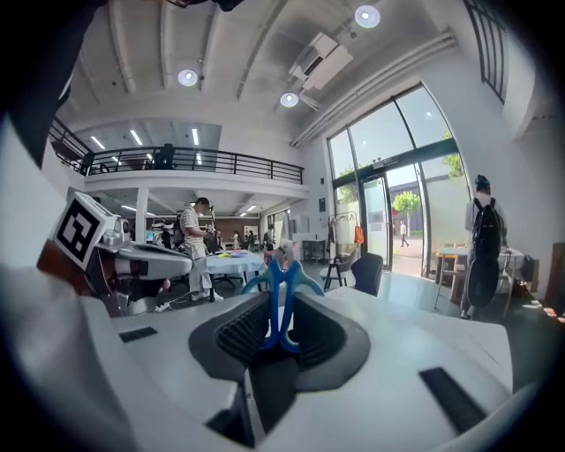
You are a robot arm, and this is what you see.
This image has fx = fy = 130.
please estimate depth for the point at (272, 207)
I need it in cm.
600 centimetres
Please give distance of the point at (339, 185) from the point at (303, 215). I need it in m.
1.78 metres
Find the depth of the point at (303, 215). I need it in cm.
517 centimetres
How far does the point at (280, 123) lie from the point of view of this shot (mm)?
4868 millimetres
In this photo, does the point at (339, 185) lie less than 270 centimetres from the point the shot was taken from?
No
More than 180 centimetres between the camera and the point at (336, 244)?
Yes
